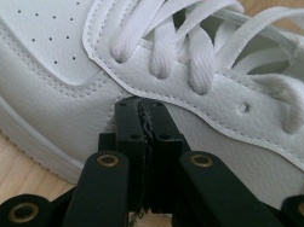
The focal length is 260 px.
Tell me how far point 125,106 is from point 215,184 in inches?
1.82

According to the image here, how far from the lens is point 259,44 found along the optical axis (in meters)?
0.120

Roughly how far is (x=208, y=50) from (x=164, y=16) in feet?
0.075

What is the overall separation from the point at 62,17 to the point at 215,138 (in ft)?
0.256

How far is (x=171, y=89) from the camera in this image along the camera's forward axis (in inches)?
4.14

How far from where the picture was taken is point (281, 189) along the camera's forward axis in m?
0.100

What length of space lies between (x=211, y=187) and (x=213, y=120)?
0.045 m

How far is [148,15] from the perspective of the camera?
106 millimetres

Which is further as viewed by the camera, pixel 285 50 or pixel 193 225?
pixel 285 50

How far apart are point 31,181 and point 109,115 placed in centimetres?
6.3

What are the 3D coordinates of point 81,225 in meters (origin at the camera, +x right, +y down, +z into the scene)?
(-0.014, 0.022, 0.050)

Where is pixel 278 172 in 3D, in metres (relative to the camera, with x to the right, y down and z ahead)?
(0.044, 0.021, 0.100)

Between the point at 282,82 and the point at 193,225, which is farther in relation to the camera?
the point at 282,82

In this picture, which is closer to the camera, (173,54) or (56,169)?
(173,54)

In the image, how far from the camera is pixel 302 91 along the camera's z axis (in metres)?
0.096

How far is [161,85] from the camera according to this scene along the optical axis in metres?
0.105

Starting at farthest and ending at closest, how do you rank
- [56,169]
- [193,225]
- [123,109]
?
[56,169]
[123,109]
[193,225]

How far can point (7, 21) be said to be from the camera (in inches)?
3.80

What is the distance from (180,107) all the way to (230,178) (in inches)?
1.73

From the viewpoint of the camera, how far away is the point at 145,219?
0.503 feet

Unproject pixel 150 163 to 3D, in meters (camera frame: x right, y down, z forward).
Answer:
(-0.001, 0.016, 0.082)

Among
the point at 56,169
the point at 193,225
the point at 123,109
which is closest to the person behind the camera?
the point at 193,225

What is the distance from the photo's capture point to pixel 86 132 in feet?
0.344
